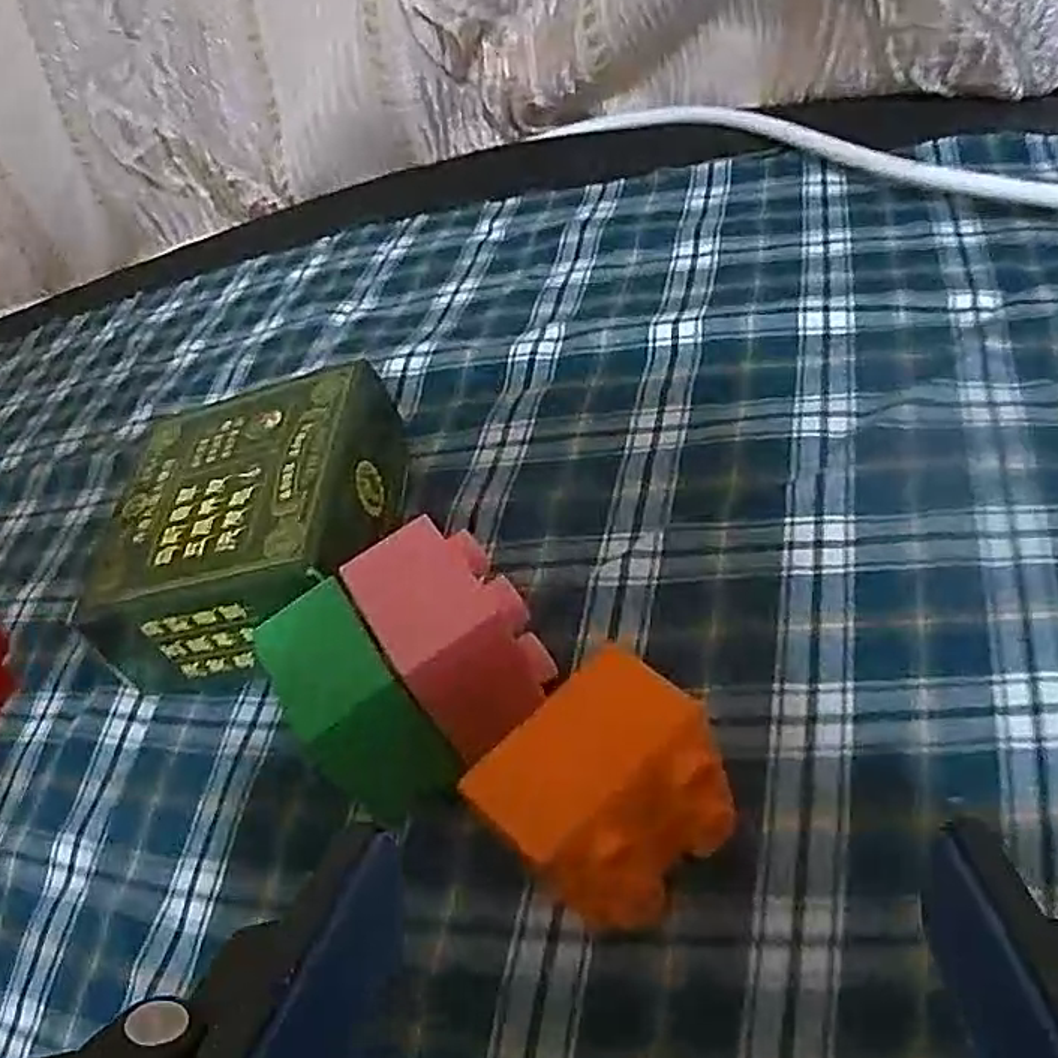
Prompt: Horizontal position check: is the dark green box at pixel (x=246, y=528) right or left of the orange brick at pixel (x=606, y=783) in the image?
[A] left
[B] right
Response: [A] left

Prompt: Would you say the orange brick at pixel (x=606, y=783) is narrower than 2 centimetres?
[A] No
[B] Yes
Response: [A] No

Prompt: Vertical direction only, in the image: which way is the dark green box at pixel (x=246, y=528) from the orange brick at pixel (x=606, y=783), up or down?
[A] up
[B] down
Response: [A] up

